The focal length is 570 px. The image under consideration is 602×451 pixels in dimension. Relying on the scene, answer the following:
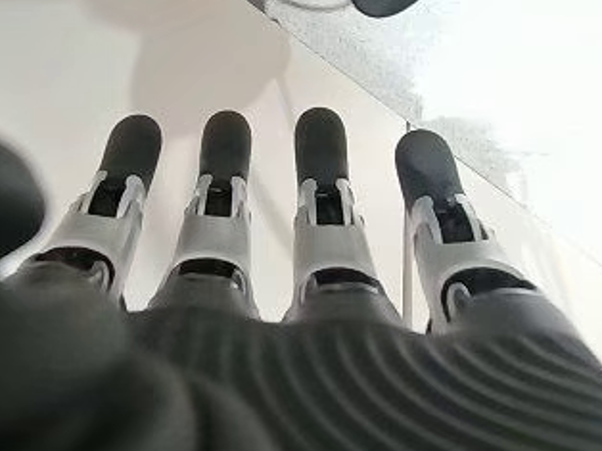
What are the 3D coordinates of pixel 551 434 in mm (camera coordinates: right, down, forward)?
(27, 22, 70)

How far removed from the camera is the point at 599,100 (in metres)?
0.526

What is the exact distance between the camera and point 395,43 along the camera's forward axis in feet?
1.723

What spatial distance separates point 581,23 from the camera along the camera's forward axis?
50.1 centimetres

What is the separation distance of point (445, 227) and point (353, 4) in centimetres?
44.3

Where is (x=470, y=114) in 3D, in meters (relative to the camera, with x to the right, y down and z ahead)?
(0.155, -0.105, 0.544)

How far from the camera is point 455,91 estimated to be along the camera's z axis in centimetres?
53.7

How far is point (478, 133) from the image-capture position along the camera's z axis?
55.0 cm

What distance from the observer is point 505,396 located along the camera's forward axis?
0.241 feet

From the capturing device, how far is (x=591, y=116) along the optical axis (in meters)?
0.532

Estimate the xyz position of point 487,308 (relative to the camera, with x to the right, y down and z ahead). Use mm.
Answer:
(27, 11, 90)

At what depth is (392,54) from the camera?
0.530 metres

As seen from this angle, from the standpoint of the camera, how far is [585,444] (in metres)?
0.070
